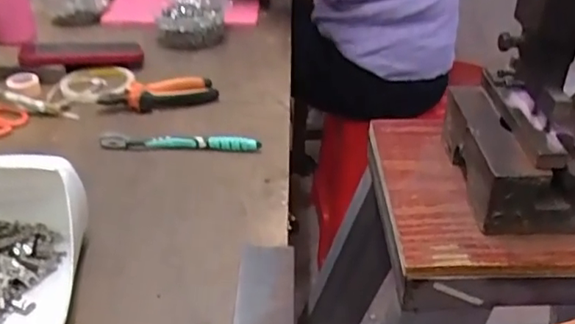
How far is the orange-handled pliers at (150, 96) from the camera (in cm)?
79.0
